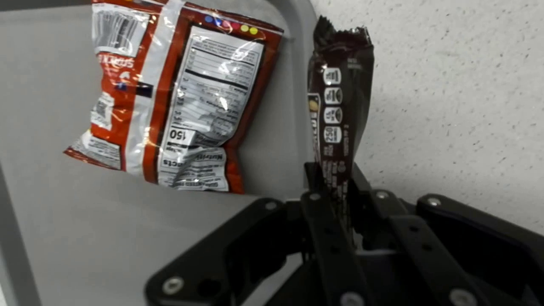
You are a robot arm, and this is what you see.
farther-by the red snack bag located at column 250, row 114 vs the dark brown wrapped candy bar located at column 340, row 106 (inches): 4
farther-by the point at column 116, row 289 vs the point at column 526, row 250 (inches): 8
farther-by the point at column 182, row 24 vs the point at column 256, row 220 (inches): 4
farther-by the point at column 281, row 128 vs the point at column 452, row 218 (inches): 6
